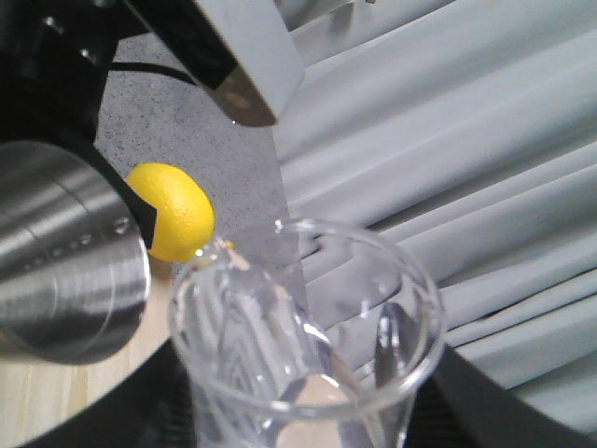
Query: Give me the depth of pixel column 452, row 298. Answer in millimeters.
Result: 608
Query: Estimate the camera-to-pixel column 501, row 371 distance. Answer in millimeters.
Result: 554
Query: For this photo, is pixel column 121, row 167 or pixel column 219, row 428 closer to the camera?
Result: pixel column 219, row 428
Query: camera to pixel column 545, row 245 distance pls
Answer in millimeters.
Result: 615
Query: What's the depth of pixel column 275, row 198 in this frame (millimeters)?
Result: 761
